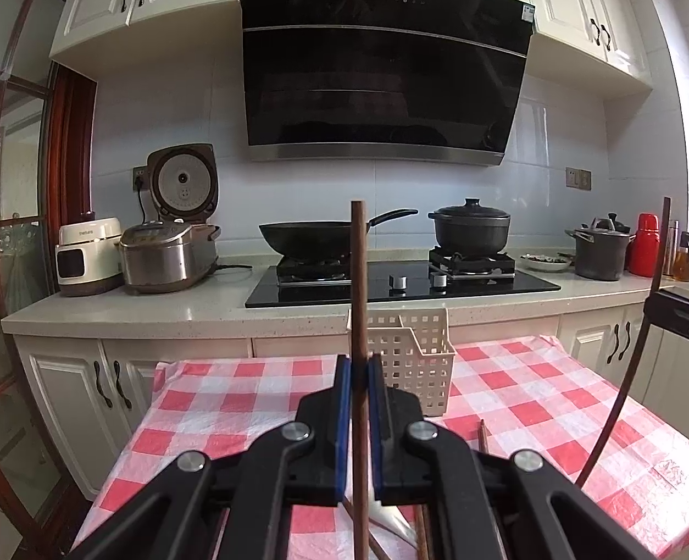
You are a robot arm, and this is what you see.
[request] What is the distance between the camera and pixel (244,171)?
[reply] It's about 1132 mm away.
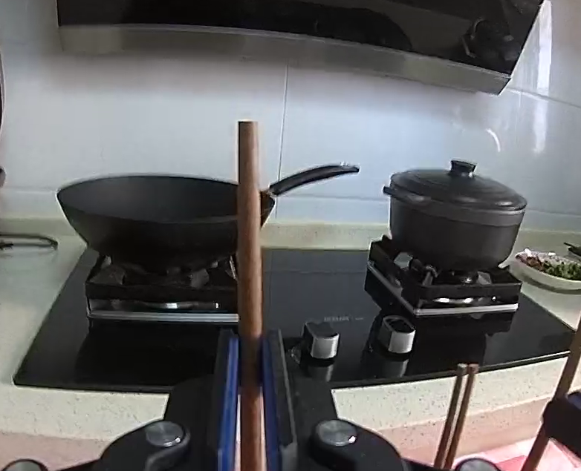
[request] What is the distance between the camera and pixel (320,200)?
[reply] It's about 983 mm away.
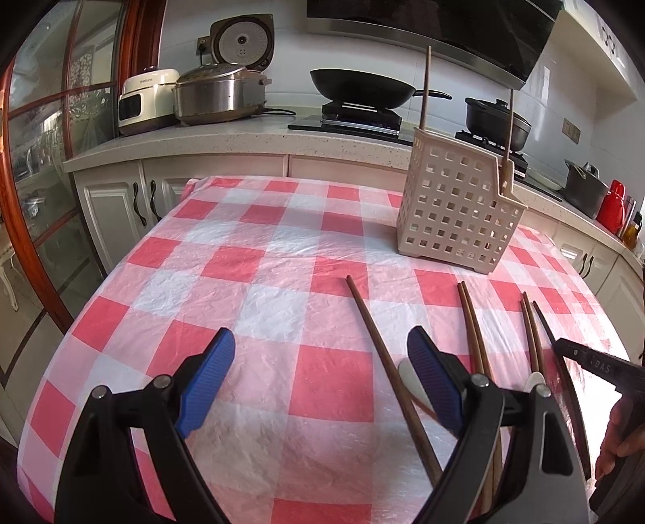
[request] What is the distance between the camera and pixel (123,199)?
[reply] It's about 515 mm away.
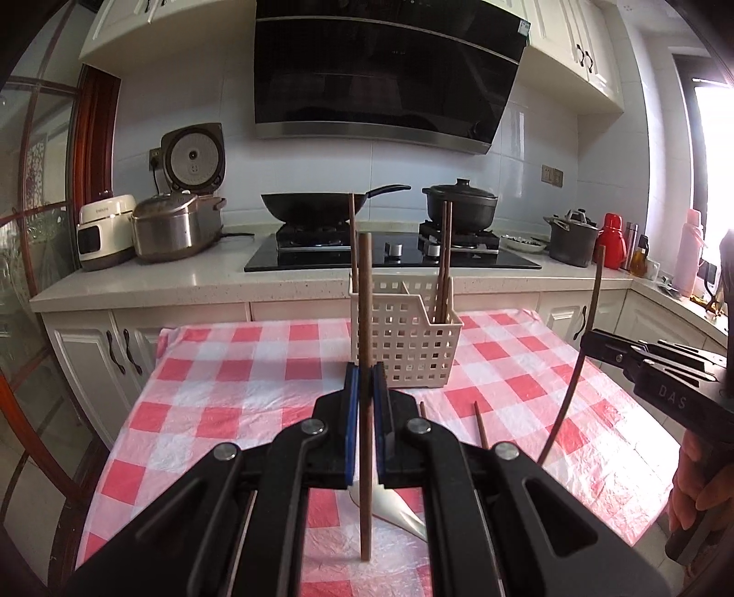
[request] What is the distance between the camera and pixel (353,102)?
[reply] It's about 774 mm away.
